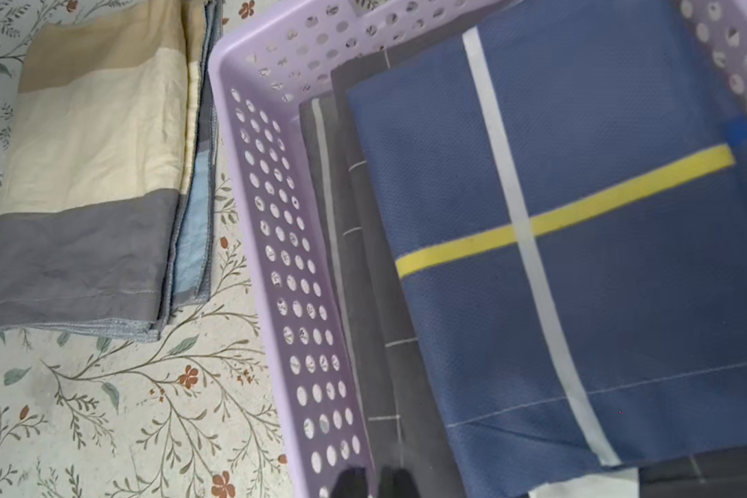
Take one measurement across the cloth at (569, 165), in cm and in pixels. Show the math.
True size ≈ 20.9 cm
Edges: (519, 5), (663, 460)
Size in the image = √((663 - 519)² + (460 - 5)²) = 477 px
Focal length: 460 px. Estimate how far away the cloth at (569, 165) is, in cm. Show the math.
Distance = focal length × true size / size in the image = 460 × 20.9 / 477 = 20.2 cm
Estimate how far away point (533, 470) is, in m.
0.198
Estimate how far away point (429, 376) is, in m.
0.223
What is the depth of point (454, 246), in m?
0.234
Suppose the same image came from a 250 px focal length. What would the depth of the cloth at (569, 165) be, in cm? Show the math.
Distance = focal length × true size / size in the image = 250 × 20.9 / 477 = 11.0 cm
